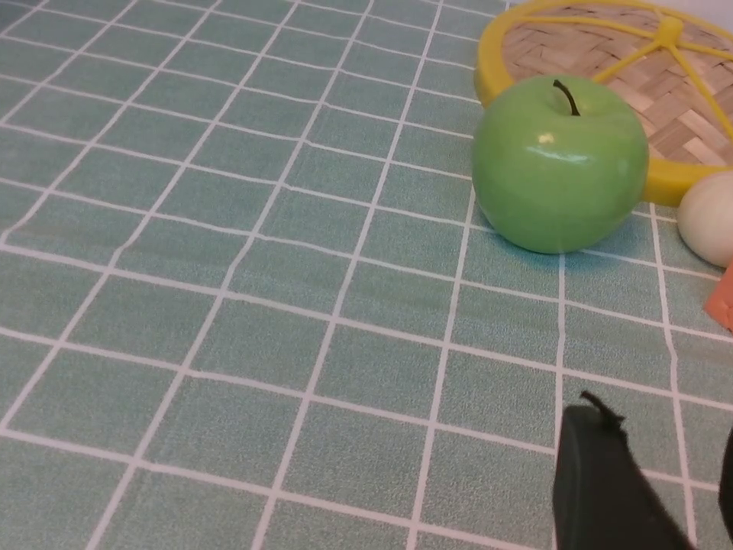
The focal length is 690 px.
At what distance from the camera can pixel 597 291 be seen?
31.3cm

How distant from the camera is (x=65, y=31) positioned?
1.375 feet

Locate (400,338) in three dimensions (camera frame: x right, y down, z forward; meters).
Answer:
(0.014, 0.026, 0.280)

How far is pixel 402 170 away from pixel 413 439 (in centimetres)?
16.0

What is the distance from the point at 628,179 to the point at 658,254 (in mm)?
63

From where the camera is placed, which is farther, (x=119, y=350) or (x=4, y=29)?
(x=4, y=29)

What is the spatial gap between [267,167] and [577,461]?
27.8 cm

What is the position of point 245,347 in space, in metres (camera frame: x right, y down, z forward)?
(-0.047, 0.028, 0.269)

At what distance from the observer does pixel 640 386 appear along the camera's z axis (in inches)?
10.88

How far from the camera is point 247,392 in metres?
0.255

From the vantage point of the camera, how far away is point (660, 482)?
0.807ft

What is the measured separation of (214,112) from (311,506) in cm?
23.1

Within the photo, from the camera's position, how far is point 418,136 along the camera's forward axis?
0.384 meters

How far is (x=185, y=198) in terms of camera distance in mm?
327

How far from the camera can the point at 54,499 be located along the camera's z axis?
0.221 m

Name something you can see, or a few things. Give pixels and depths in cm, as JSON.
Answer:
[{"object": "off-white bun", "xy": [730, 216], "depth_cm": 31.4}]

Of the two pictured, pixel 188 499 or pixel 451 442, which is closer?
pixel 188 499
